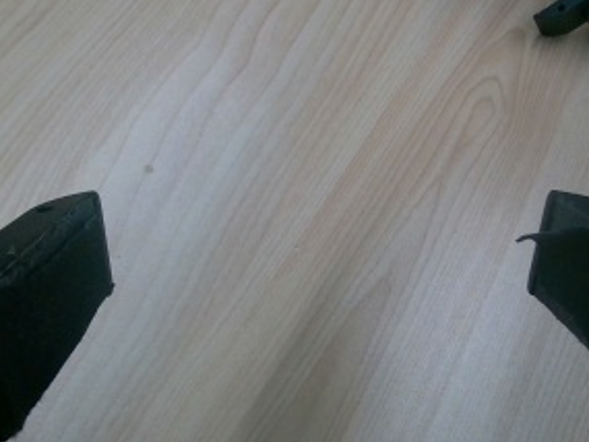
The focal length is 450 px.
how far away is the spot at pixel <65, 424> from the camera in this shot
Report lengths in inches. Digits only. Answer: 6
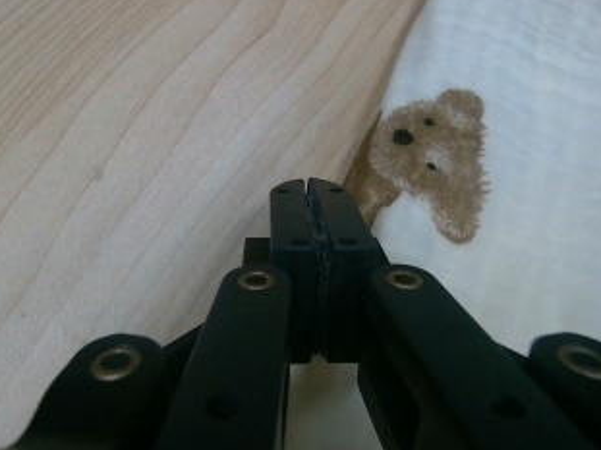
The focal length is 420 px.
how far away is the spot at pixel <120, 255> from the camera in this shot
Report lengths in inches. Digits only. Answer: 4
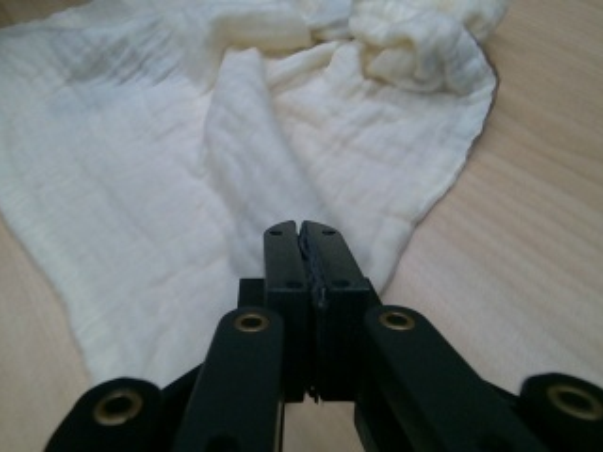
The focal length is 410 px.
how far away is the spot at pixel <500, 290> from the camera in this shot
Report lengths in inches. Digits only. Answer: 6
